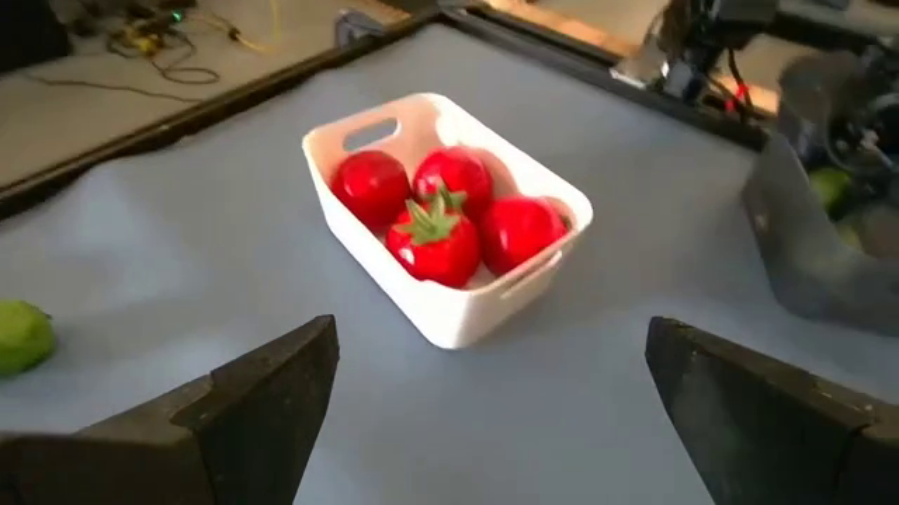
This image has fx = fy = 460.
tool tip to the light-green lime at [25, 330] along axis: 0.149m
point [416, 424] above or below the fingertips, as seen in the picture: below
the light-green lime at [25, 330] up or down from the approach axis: down
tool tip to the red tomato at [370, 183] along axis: 0.252m
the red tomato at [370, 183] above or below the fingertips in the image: above
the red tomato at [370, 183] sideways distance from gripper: 0.075m to the left
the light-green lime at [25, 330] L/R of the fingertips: left
